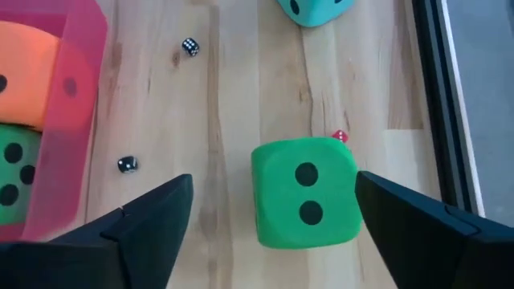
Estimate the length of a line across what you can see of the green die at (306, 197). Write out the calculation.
Real span ≈ 7.7 cm
Opposite edges: (302, 138), (311, 247)
Span in pixels = √((311 − 302)² + (247 − 138)²) = 109 px
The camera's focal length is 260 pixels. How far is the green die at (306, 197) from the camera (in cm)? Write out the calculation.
Depth = focal length × real span ÷ span in pixels = 260 × 7.7 ÷ 109 = 18.4 cm
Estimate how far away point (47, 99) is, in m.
0.211
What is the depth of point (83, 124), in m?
0.259
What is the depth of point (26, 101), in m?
0.199
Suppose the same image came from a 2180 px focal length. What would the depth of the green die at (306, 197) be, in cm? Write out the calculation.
Depth = focal length × real span ÷ span in pixels = 2180 × 7.7 ÷ 109 = 154.0 cm
